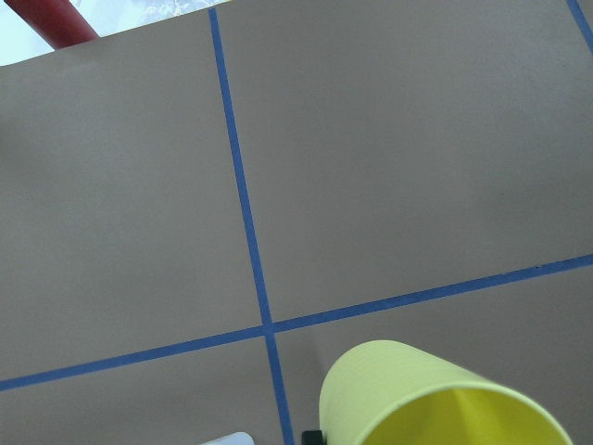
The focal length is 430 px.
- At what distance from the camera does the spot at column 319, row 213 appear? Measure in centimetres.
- Looks like 45.2 centimetres.
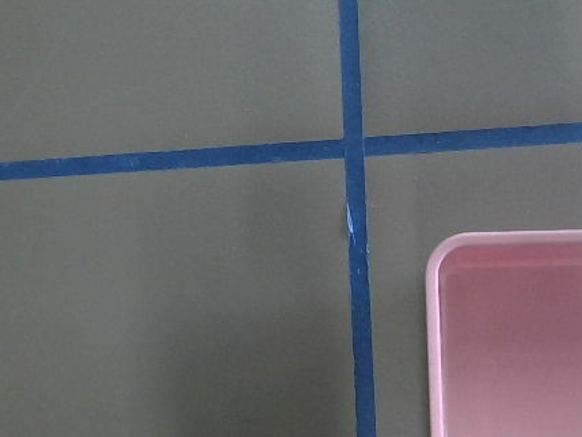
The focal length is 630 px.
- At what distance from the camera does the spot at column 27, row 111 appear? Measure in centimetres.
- Looks like 35.9 centimetres.
